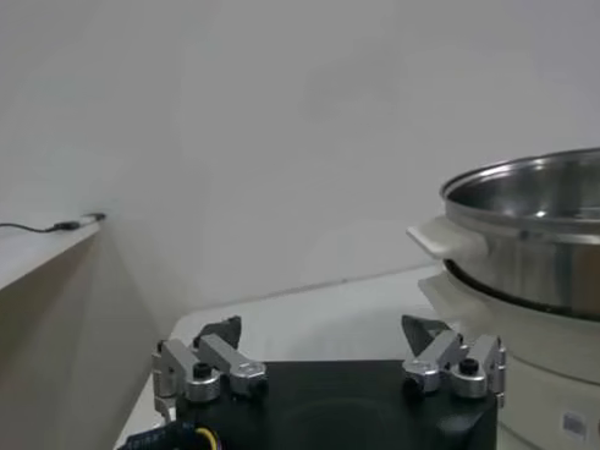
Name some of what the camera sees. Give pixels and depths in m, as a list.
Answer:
- steamer (573, 240): 0.267 m
- white table (310, 306): 0.708 m

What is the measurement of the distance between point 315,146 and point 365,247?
21.5 centimetres

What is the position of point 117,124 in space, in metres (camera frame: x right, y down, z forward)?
(-0.309, -0.171, 0.683)

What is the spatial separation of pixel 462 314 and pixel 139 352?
664 mm

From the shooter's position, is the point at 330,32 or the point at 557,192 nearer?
the point at 557,192

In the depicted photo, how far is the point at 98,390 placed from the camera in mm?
803

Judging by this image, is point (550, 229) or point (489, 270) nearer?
point (550, 229)

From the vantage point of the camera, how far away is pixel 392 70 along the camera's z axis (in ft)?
2.268

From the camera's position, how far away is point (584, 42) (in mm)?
699

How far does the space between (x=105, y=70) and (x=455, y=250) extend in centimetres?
62.0

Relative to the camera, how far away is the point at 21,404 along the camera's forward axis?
79.5 centimetres

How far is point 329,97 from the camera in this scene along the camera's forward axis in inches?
27.39

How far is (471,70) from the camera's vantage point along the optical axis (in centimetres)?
69.9

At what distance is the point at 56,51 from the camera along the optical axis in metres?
0.647

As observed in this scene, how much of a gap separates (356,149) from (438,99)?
0.168 metres

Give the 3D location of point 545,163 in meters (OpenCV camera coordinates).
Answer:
(0.301, -0.075, 0.487)

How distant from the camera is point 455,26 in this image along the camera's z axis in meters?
0.679
